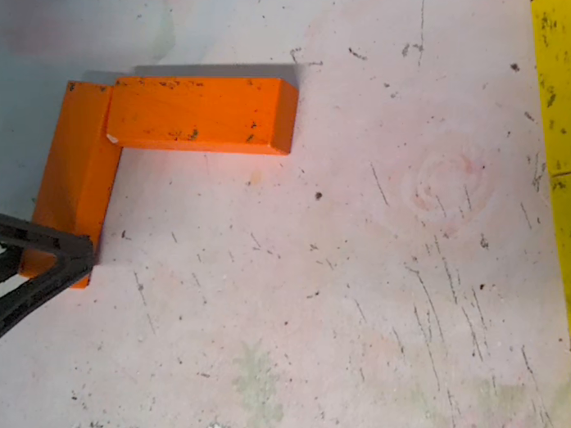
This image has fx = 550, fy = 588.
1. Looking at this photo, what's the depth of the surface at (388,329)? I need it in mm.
roughly 215 mm
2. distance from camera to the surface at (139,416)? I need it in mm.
roughly 271 mm
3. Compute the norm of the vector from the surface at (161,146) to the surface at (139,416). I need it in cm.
roughly 11.3 cm
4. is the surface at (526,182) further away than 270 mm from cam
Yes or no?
no
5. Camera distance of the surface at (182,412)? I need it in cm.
roughly 25.9 cm
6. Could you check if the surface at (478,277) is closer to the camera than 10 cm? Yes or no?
no
